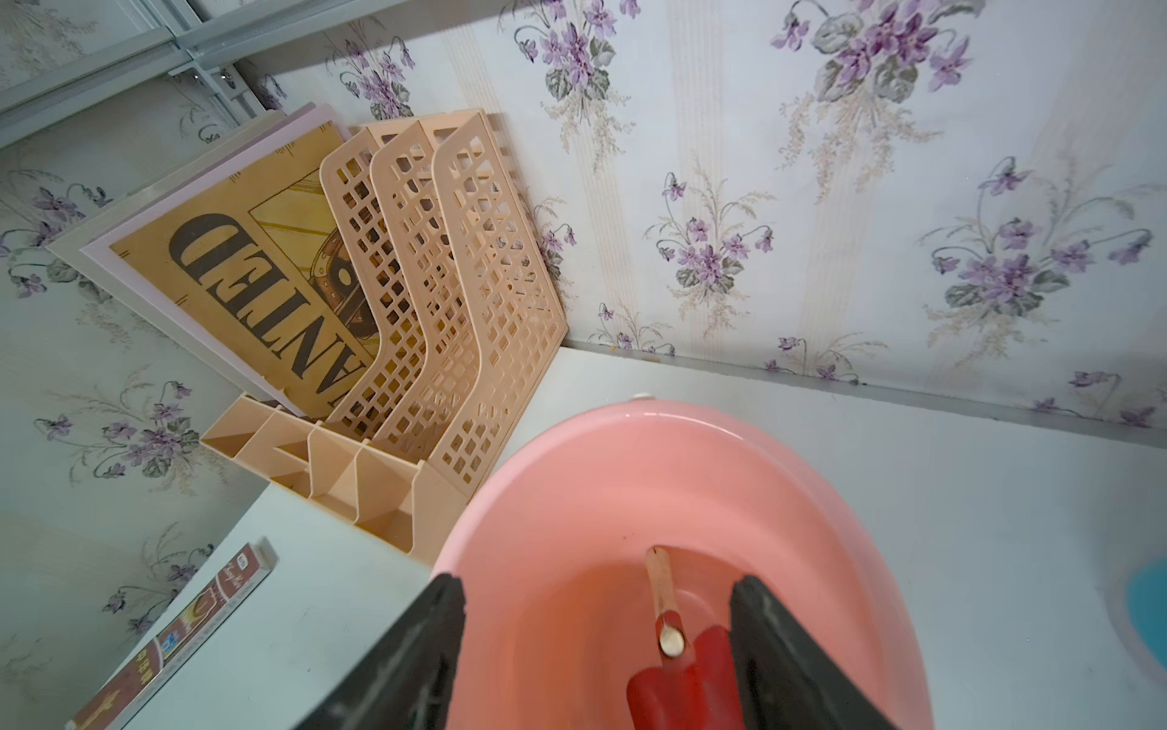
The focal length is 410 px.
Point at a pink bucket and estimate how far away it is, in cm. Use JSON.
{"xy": [767, 510], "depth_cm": 23.4}
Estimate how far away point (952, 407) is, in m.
0.399
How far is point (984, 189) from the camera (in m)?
0.292
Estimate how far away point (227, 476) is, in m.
0.537
